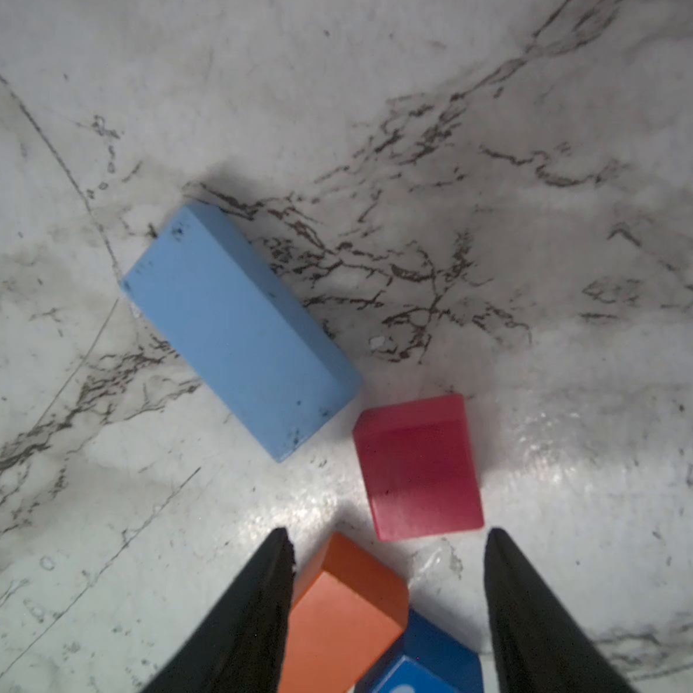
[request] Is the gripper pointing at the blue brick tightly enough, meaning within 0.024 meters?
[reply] no
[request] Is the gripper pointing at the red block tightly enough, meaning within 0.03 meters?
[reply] yes
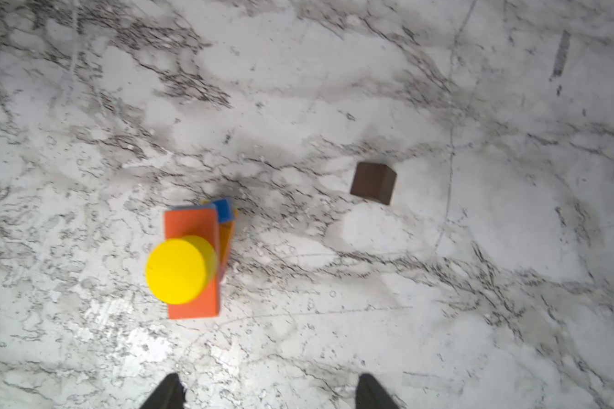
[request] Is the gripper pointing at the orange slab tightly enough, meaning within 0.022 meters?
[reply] no
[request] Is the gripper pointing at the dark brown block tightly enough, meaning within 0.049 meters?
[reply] no
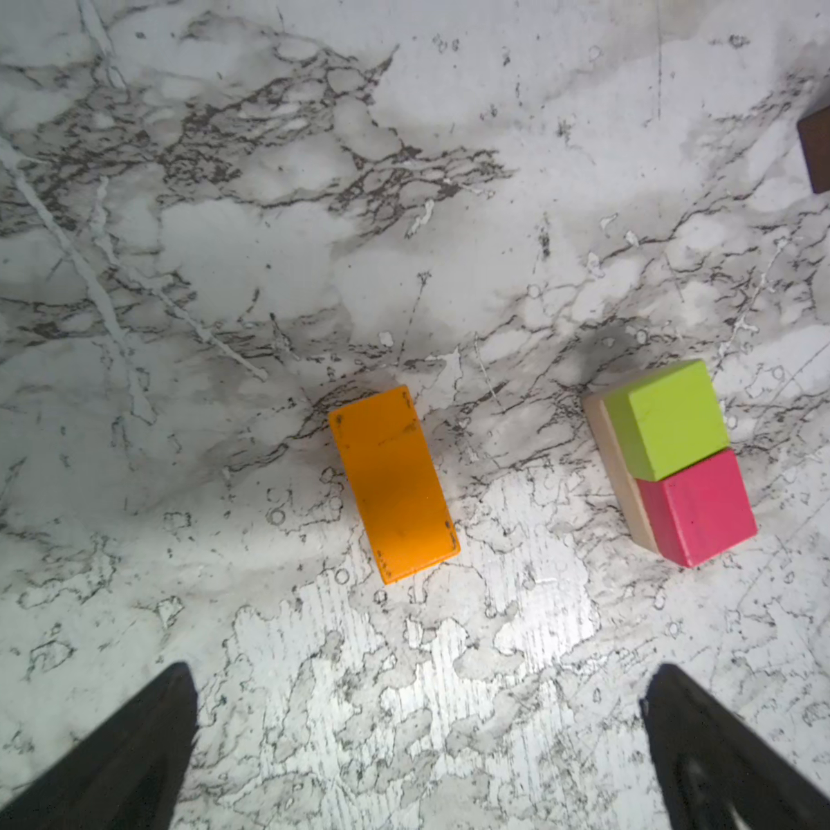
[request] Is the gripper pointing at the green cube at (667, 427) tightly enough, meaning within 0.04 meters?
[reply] no
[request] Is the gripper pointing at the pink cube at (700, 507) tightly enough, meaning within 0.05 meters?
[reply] no
